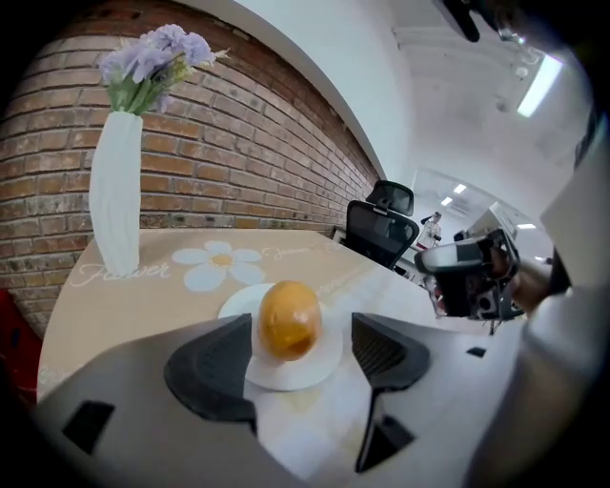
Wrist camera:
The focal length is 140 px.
how far is the spot at (335, 236) from the spot at (390, 217) in real life
A: 505.5 cm
B: 54.4 cm
C: 240.4 cm
D: 114.3 cm

B

Relative to the camera, is the spot at (223, 197) nearer than the spot at (222, 232)?
A: No
B: Yes

A

depth from camera for the spot at (390, 217)
A: 54.9 cm
B: 82.1 cm

B

Report the depth value at the spot at (379, 161).
A: 50.4 cm
B: 241.1 cm
C: 110.2 cm

C

